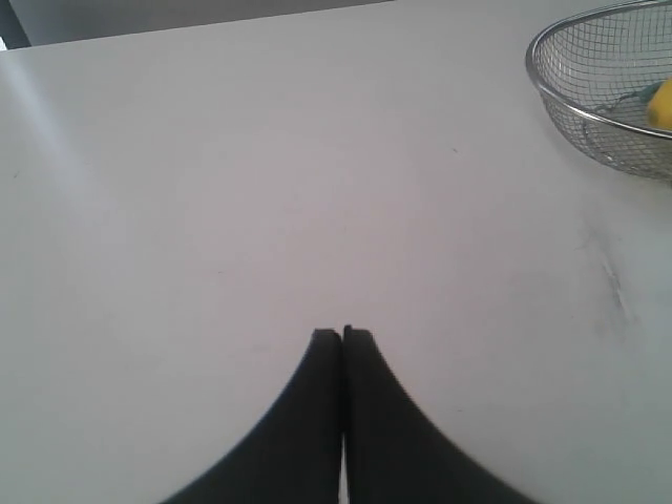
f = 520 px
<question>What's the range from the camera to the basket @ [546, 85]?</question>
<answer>Approx. 13.3 inches.</answer>
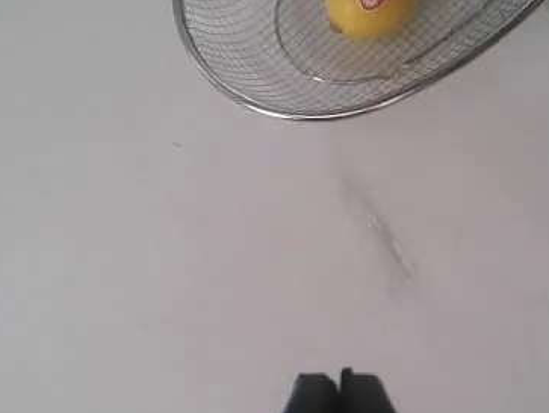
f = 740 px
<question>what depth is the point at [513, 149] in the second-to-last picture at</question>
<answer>Approx. 15.8 inches.</answer>
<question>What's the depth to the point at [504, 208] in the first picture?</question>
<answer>Approx. 13.8 inches.</answer>
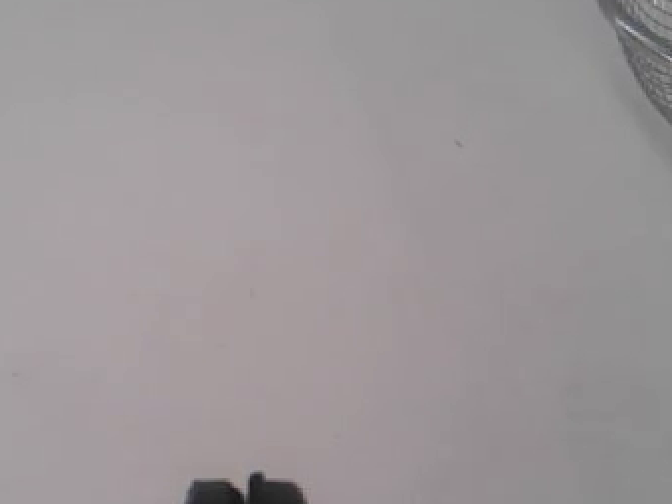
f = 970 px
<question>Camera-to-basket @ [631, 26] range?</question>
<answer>Approx. 13.9 inches.</answer>
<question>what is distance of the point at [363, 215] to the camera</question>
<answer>Approx. 14.9 inches.</answer>
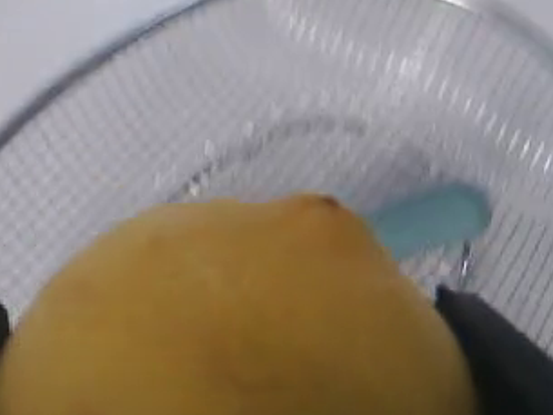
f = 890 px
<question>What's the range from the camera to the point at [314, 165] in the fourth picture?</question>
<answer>Approx. 14.3 inches.</answer>
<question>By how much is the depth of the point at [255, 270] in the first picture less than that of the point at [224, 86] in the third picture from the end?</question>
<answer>4.8 inches.</answer>
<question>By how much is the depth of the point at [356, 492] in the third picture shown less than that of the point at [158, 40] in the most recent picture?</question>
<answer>2.3 inches.</answer>
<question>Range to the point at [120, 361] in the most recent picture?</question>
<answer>Approx. 3.5 inches.</answer>
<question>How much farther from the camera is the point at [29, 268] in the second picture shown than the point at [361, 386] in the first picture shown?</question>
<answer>16.9 inches.</answer>
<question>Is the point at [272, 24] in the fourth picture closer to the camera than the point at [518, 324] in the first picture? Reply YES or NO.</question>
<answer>NO.</answer>
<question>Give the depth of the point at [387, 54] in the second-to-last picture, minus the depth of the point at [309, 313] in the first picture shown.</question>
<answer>7.3 inches.</answer>
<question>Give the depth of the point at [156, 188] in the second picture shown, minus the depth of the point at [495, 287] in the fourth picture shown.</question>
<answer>6.5 inches.</answer>
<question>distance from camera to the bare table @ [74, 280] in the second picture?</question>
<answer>Approx. 20.0 inches.</answer>
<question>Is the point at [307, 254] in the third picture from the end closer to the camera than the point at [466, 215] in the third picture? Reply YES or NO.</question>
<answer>NO.</answer>
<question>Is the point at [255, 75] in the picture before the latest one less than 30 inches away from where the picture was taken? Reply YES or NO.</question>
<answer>YES.</answer>
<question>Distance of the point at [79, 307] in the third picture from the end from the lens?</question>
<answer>Approx. 19.7 inches.</answer>
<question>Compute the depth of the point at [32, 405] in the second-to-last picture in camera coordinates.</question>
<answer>Approx. 11.9 inches.</answer>
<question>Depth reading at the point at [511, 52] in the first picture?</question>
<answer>Approx. 20.9 inches.</answer>
